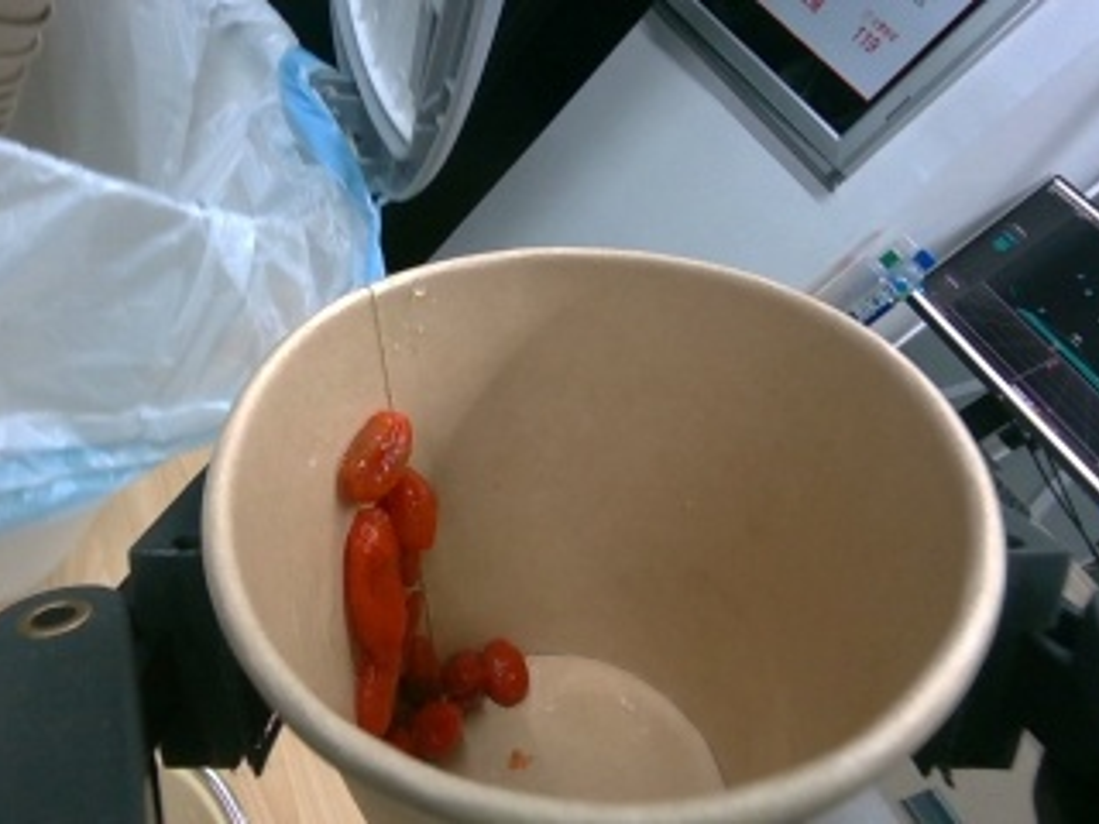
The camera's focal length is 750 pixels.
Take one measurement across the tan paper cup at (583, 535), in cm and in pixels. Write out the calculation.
Physical size ≈ 6.9 cm
Endpoints: (207, 535), (1001, 535)
Size in the image = 1001 - 207 = 794 px
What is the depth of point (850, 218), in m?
1.32
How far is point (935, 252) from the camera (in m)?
1.53
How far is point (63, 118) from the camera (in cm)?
30.6
